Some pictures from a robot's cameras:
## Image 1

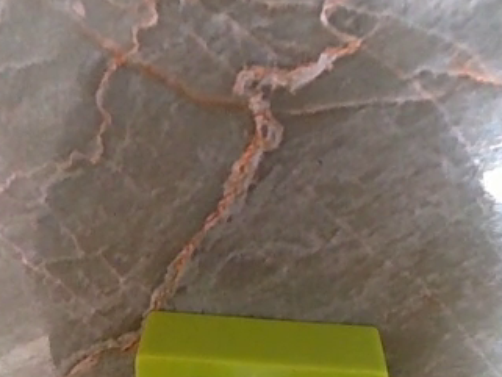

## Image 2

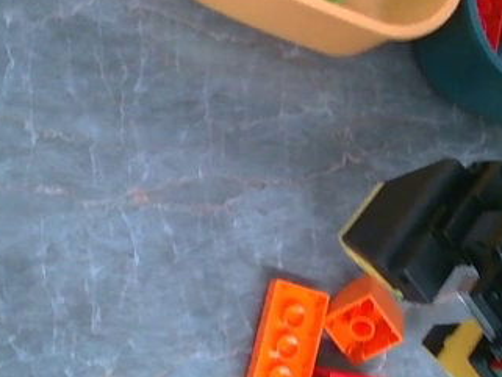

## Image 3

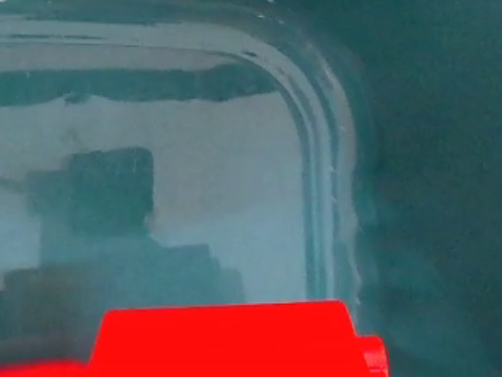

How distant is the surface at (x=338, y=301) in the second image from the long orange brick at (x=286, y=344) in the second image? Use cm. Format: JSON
{"value_cm": 3.8}

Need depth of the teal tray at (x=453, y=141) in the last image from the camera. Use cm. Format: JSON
{"value_cm": 12.4}

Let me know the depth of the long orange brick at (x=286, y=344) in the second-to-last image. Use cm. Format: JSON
{"value_cm": 31.6}

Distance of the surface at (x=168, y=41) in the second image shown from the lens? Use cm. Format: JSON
{"value_cm": 32.6}

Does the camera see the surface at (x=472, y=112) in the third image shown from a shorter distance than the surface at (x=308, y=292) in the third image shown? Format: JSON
{"value": true}

